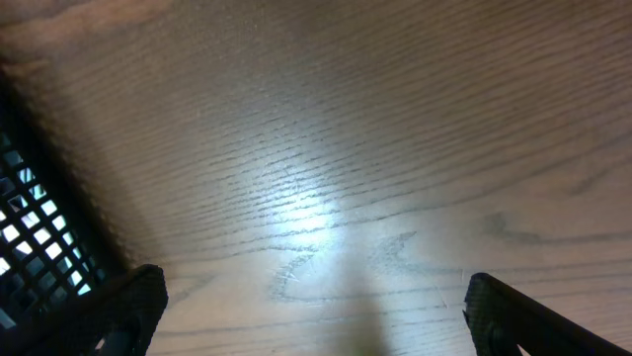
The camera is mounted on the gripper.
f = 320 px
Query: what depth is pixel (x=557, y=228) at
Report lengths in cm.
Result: Close to 22 centimetres.
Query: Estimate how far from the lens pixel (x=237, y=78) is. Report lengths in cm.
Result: Estimated at 19 centimetres.
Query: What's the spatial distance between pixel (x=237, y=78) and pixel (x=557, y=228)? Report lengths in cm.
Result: 23 centimetres or so.
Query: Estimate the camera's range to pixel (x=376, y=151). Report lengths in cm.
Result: 20 centimetres or so.
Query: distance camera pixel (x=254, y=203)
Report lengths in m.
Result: Approximately 0.23 metres.
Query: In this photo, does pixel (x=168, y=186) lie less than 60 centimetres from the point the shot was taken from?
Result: Yes
